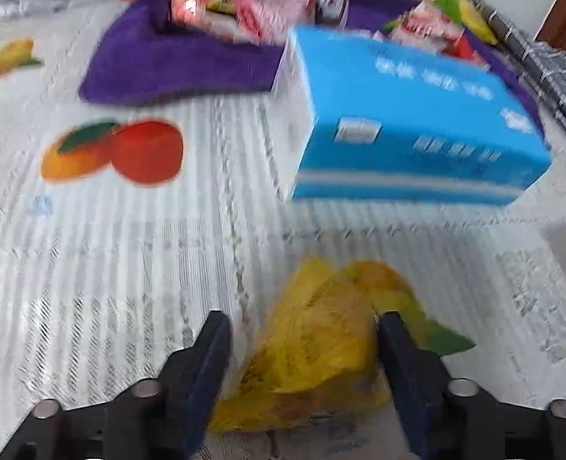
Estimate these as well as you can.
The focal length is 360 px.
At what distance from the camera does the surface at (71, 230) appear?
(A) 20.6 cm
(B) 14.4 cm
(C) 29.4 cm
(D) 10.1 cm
(B) 14.4 cm
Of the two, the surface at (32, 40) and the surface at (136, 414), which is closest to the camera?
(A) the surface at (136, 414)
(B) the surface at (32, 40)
(A) the surface at (136, 414)
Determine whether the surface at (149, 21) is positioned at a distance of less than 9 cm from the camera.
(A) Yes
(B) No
(B) No
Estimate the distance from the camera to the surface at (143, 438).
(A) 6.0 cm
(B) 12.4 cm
(A) 6.0 cm
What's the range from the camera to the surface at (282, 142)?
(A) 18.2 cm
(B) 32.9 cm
(A) 18.2 cm
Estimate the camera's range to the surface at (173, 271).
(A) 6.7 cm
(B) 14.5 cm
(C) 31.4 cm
(B) 14.5 cm
